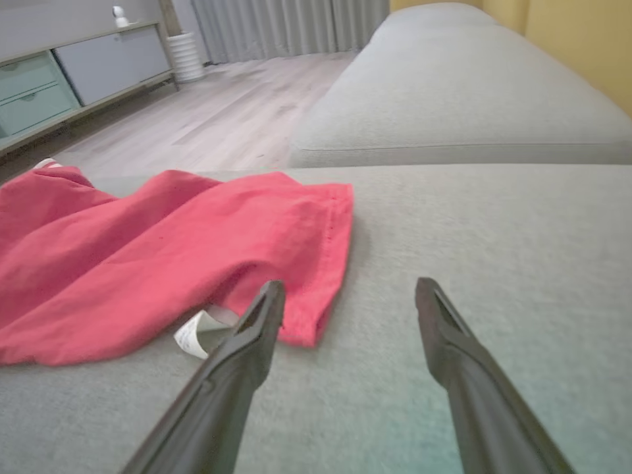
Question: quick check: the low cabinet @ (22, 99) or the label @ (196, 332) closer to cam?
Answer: The label.

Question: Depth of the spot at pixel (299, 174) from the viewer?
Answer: 35.6 centimetres.

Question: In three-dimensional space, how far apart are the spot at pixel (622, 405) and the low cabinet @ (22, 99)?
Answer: 245.8 centimetres.

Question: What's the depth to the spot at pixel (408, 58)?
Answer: 77.5 centimetres.

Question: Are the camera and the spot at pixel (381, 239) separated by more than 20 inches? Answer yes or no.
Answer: No.

